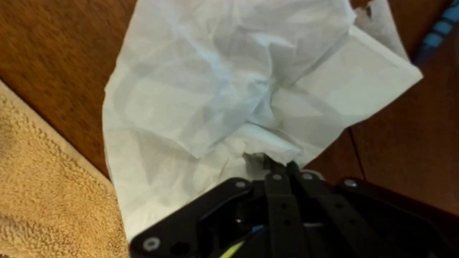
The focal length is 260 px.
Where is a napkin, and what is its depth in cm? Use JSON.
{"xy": [222, 90], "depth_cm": 13.1}
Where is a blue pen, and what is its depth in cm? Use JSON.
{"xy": [435, 34], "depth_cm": 13.9}
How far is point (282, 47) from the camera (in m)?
0.125
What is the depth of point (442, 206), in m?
0.200
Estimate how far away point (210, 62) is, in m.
0.128
